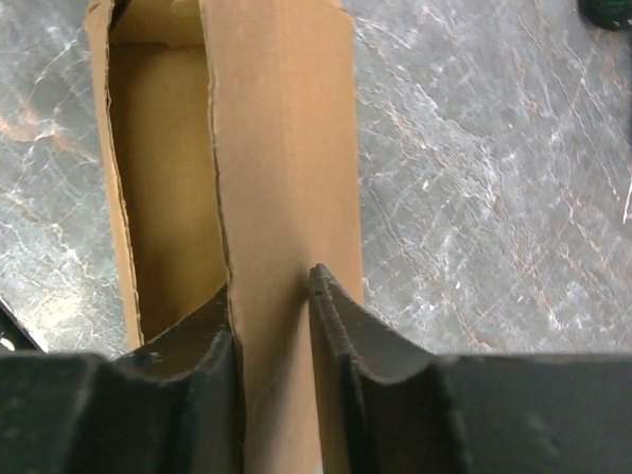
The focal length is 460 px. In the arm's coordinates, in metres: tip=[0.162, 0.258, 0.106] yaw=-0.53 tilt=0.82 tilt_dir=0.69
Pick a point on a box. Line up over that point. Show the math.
Box: at (256, 182)
Where the gripper would land: (281, 272)
Offset right in the picture ≈ -0.015 m
Offset up in the picture ≈ 0.030 m
Picture right, in the arm's axes = (cos(yaw), sin(yaw)) = (cos(-0.53), sin(-0.53)) = (0.863, -0.506)
Picture up, in the arm's axes = (-sin(yaw), cos(yaw)) = (0.506, 0.863)
Move = offset right × picture right + offset up × picture up = -0.015 × (0.863, -0.506) + 0.030 × (0.506, 0.863) = (0.002, 0.033) m
Target = tip + move = (0.162, 0.258) + (0.002, 0.033) = (0.164, 0.291) m
Distance to move = √(0.002² + 0.033²) = 0.033 m
Already lined up (within 0.02 m)? 0.033 ≥ 0.02, so no
